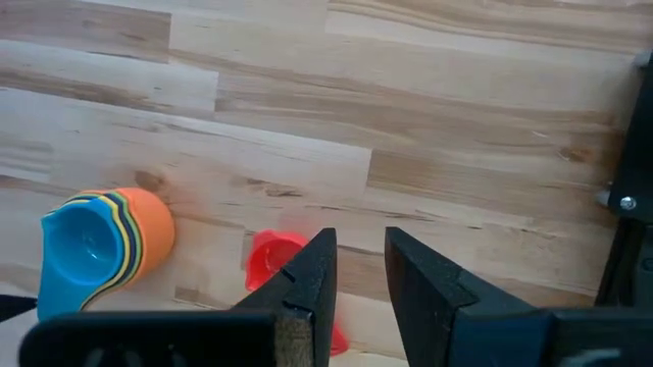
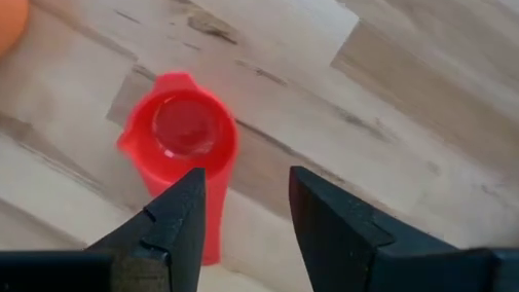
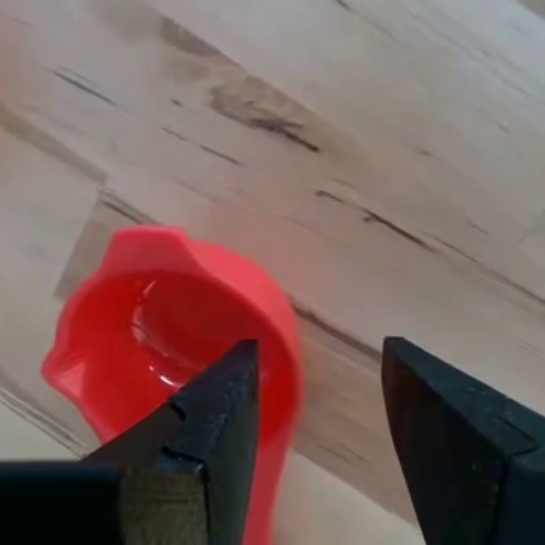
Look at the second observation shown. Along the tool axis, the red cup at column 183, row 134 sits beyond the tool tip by 3.8 in.
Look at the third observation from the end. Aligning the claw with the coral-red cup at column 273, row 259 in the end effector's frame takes 2.5 in to the left and 4.4 in down.
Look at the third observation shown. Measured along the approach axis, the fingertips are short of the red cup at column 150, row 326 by 1.2 in.
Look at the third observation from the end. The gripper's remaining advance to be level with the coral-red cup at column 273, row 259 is 6.3 in.
